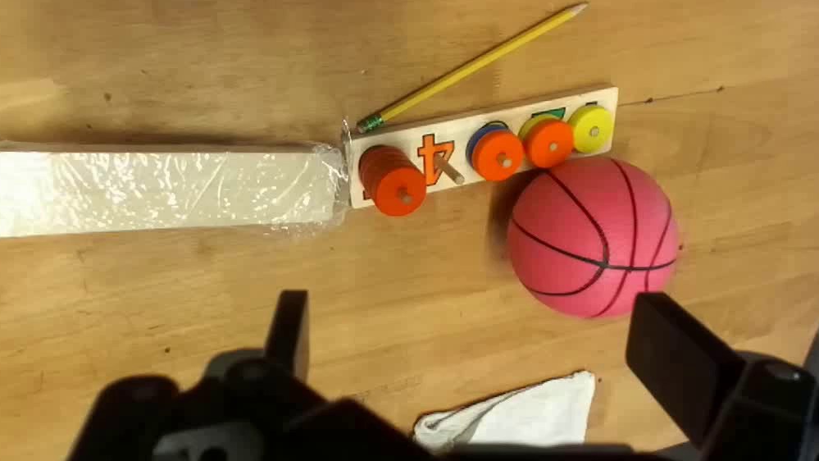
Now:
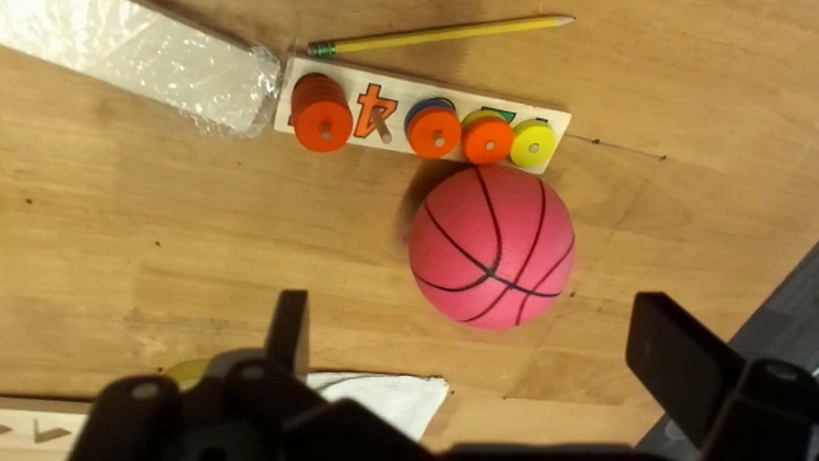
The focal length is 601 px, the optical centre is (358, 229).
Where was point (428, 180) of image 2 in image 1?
[505, 197]
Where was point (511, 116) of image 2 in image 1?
[561, 111]
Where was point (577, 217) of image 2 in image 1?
[658, 176]
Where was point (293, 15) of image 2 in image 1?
[335, 105]
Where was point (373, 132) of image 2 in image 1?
[441, 176]
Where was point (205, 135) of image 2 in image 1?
[298, 238]
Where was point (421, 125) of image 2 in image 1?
[484, 153]
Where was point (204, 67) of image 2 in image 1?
[279, 182]
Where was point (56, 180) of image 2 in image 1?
[183, 324]
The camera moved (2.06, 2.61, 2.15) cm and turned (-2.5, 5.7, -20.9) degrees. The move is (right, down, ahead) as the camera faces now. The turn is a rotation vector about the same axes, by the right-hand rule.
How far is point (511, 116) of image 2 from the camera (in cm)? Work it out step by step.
Match in image 1: (561, 111)
Lens distortion: small
With the camera's turn undone = (561, 111) rotated by (2.5, -5.7, 20.9) degrees = (531, 156)
Shift in y = 156 − 116 = 40 px
Pixels from centre = 156 − 229 = -73 px
Depth = (focal length × move down − pixels from centre × move ahead) / shift = (601 × 2.61 − (-73) × 2.15) / 40 = (1568.61 − (-156.95)) / 40 = 1725.56 / 40 = 43.1 cm
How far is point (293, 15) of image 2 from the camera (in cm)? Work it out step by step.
Match in image 1: (335, 105)
Lens distortion: small
With the camera's turn undone = (335, 105) rotated by (2.5, -5.7, 20.9) degrees = (327, 66)
Shift in y = 66 − 15 = 51 px
Pixels from centre = 66 − 229 = -163 px
Depth = (focal length × move down − pixels from centre × move ahead) / shift = (601 × 2.61 − (-163) × 2.15) / 51 = (1568.61 − (-350.45)) / 51 = 1919.06 / 51 = 37.6 cm
